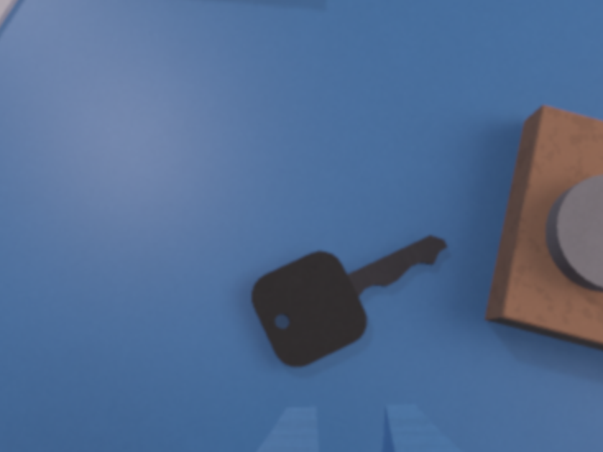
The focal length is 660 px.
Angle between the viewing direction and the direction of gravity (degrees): 12°
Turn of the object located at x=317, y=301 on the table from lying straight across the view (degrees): 26°
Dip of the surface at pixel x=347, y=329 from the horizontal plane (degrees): 0°
